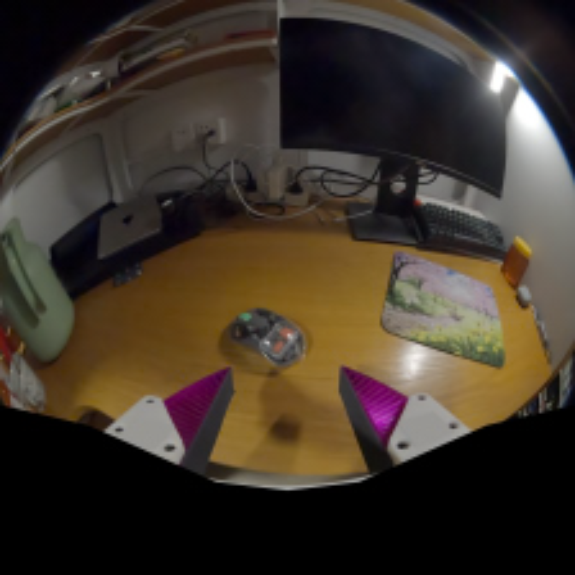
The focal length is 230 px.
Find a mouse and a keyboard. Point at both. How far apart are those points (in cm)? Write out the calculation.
Mouse: pixel (270, 334), depth ≈ 25.7 cm
Keyboard: pixel (442, 229), depth ≈ 41.0 cm
Offset across the image ≈ 41.7 cm
Depth offset = 41.0 - 25.7 = 15.3 cm
Straight-line distance = √(offset across the image² + depth offset²) = √(41.7² + 15.3²) = 44.4 cm
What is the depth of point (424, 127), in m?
0.28
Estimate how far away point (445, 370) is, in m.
0.23
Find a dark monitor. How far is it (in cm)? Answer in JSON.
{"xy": [440, 129], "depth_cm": 27.2}
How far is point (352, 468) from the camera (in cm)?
16.2
